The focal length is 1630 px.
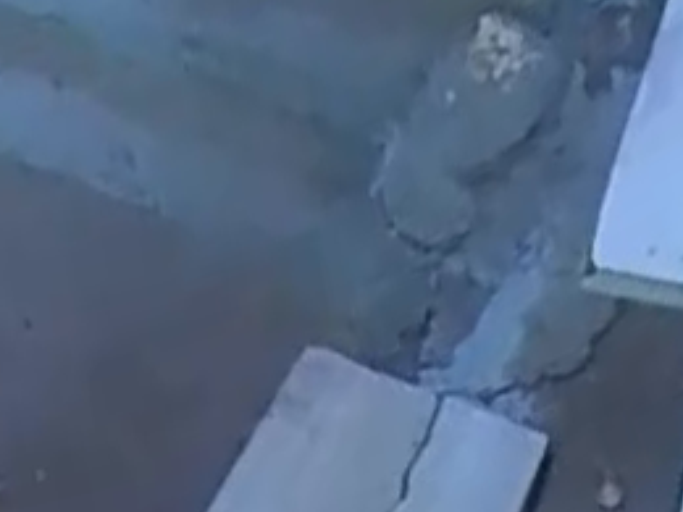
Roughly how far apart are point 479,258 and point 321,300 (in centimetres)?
24.1

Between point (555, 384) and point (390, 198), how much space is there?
1.060 ft

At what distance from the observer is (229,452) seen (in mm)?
1777

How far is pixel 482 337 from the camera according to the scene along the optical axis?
6.320 feet

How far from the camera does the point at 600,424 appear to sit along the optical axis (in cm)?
175.6

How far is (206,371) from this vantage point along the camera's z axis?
1.907 meters

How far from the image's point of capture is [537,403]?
6.004ft

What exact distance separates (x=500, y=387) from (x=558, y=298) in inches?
6.80

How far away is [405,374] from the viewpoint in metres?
1.868

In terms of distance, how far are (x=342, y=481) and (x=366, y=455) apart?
4.3 centimetres

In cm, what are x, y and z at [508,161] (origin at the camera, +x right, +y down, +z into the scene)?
(21.8, -12.4, 212.2)

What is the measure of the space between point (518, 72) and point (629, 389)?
25.53 inches

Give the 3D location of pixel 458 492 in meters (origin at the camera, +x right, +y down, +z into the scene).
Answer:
(0.125, 0.252, 1.736)

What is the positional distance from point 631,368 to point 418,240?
1.161 feet

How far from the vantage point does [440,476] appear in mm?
1757

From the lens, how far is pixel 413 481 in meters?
1.749

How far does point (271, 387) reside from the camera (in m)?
1.828

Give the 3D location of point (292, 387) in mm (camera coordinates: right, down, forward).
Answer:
(-53, 145, 1800)
